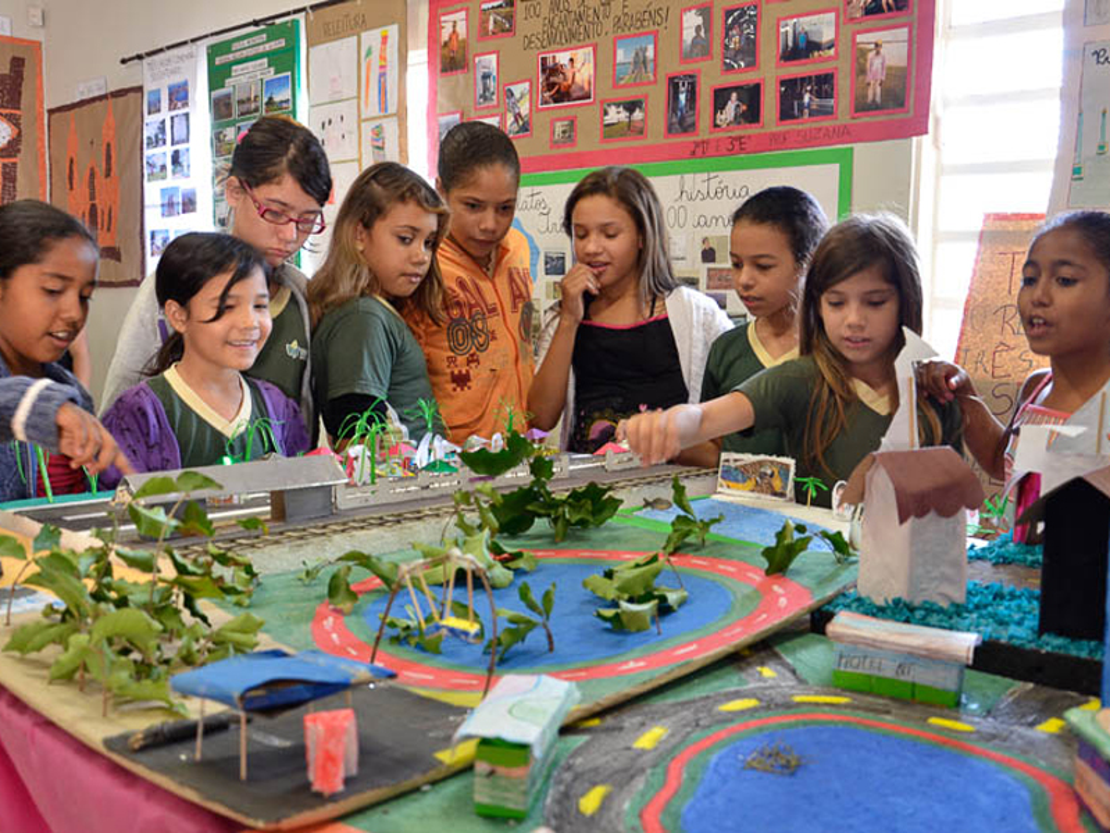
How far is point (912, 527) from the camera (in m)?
1.226
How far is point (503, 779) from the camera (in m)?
0.764
